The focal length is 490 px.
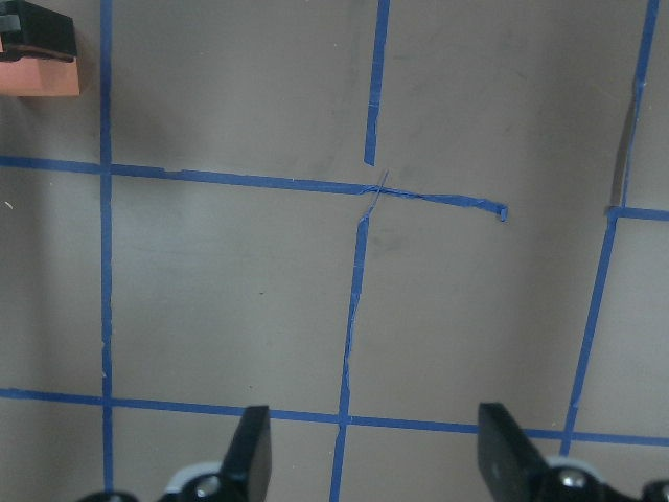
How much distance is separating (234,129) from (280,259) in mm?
130

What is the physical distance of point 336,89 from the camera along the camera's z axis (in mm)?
440

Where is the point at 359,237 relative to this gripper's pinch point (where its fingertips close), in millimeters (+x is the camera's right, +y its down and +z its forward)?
(10, -72, 307)

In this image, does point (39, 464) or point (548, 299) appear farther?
point (39, 464)

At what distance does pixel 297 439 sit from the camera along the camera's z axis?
20.13 inches

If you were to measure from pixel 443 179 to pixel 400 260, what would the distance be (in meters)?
0.087

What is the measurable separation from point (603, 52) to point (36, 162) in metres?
0.530

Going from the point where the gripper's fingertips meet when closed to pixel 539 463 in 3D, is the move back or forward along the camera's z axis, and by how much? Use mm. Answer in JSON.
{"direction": "back", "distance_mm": 45}

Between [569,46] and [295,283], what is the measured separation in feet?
1.087

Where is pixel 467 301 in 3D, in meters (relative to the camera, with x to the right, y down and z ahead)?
(0.131, 0.048, 0.481)

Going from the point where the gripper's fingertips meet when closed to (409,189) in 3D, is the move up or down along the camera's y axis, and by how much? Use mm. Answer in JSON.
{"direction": "up", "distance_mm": 117}

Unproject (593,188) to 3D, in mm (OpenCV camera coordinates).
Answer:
(243, -61, 458)

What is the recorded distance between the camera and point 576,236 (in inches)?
18.41

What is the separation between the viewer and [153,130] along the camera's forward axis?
1.469 feet

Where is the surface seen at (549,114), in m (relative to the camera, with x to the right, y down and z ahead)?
(0.196, -0.127, 0.444)

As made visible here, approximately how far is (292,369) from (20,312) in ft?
0.909

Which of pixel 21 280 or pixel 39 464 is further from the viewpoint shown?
pixel 39 464

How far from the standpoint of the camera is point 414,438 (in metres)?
0.511

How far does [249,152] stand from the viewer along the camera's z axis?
45.2 centimetres

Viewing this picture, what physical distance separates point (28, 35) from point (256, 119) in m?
0.182

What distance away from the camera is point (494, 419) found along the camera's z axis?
139 millimetres

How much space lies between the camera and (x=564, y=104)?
443mm

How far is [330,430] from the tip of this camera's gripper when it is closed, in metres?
0.372

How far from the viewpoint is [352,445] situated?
51.2 centimetres

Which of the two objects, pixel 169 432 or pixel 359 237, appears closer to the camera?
pixel 359 237
